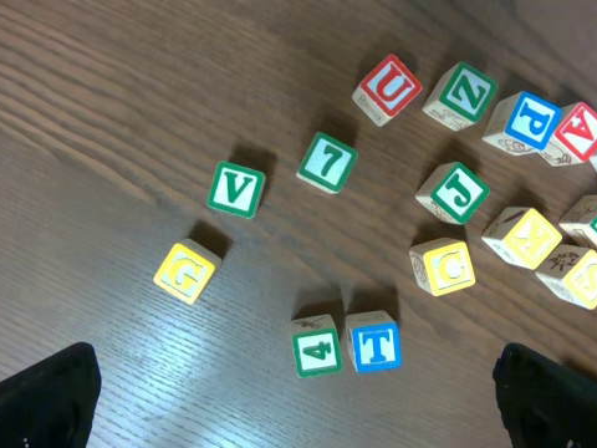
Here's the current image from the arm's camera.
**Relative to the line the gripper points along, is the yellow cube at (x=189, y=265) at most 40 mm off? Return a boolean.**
false

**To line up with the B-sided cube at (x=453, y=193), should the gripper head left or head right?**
right

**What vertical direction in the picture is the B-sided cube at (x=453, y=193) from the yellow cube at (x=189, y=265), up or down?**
up

